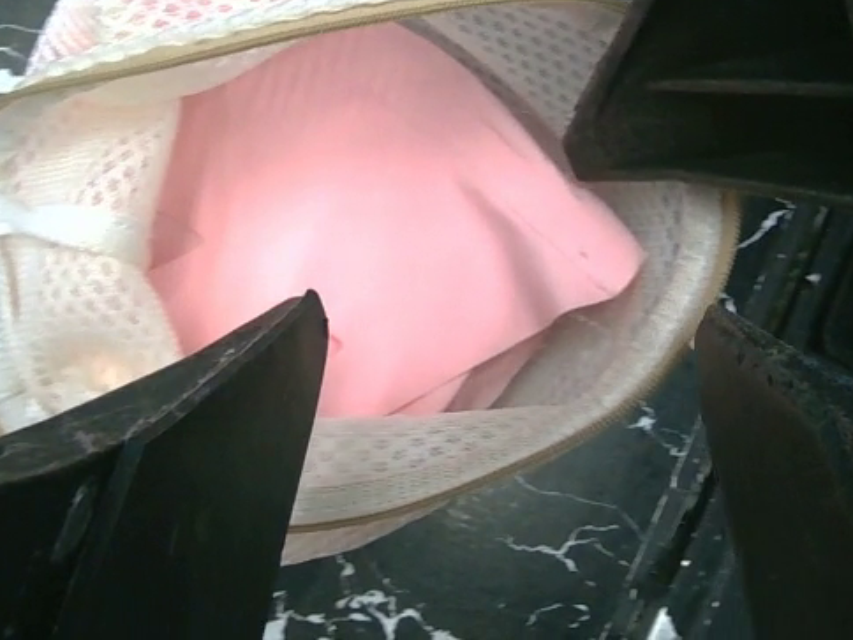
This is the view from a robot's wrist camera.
So how far away from us is the laundry bag located at 2,251 in this picture?
[1] 30.0 centimeters [2] 7.1 centimeters [3] 18.6 centimeters [4] 11.5 centimeters
-> [3] 18.6 centimeters
